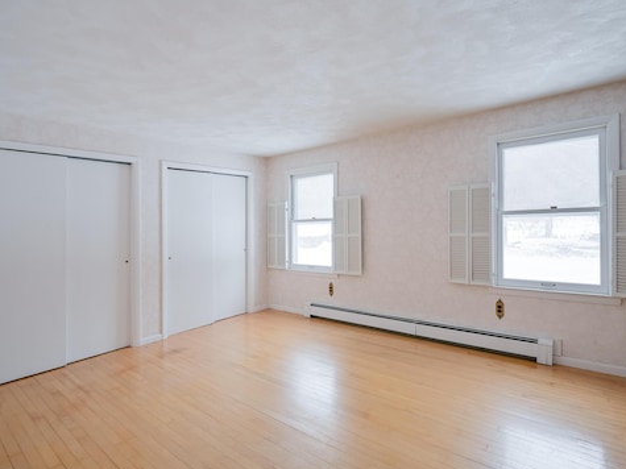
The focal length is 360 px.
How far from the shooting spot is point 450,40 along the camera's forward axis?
7.43 ft

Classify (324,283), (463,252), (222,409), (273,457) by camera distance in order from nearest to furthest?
(273,457), (222,409), (463,252), (324,283)

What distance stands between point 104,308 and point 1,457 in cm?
199

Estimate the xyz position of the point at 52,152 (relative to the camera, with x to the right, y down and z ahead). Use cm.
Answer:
(-269, -85, 367)

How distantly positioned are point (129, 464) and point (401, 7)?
10.1ft

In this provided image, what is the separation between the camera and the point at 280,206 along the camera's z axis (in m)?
5.77

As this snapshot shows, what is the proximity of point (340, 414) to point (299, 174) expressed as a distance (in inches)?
147

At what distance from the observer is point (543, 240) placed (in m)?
3.54

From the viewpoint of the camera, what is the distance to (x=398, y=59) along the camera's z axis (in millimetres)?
2524

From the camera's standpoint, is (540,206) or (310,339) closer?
(540,206)

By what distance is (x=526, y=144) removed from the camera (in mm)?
3610

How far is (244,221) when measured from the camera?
573 centimetres

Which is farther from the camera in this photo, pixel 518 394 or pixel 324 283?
pixel 324 283

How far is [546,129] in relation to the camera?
341cm

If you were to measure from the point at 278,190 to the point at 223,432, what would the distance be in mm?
3964

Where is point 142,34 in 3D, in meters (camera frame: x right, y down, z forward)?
(-1.04, -1.23, 2.16)

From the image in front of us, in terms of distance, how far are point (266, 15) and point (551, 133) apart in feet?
9.72

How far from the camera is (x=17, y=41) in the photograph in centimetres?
221

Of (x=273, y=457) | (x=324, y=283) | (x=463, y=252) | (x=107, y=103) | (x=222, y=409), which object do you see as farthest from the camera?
(x=324, y=283)

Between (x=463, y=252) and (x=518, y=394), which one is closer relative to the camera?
(x=518, y=394)

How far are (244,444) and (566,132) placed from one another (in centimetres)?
383

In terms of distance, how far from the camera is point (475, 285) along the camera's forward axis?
12.8ft

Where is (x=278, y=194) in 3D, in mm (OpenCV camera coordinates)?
(-562, -668, 5848)
